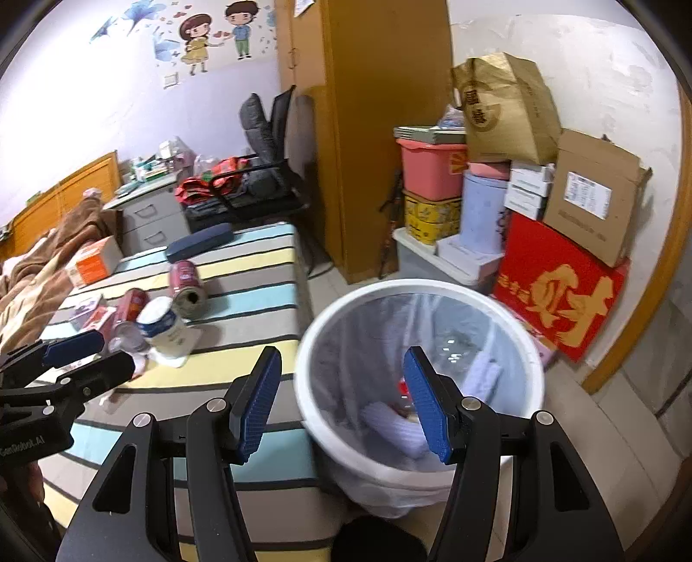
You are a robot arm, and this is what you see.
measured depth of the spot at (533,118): 41.0 centimetres.
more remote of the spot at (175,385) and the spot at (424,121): The spot at (424,121).
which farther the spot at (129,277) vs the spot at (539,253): The spot at (539,253).
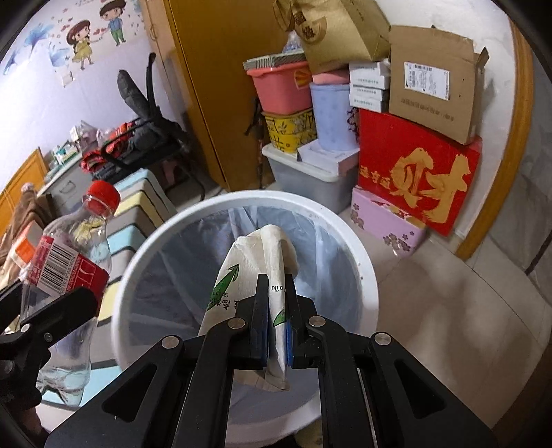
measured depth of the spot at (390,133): 49.1 centimetres.
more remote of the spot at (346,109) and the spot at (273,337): The spot at (346,109).
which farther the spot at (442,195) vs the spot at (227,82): The spot at (227,82).
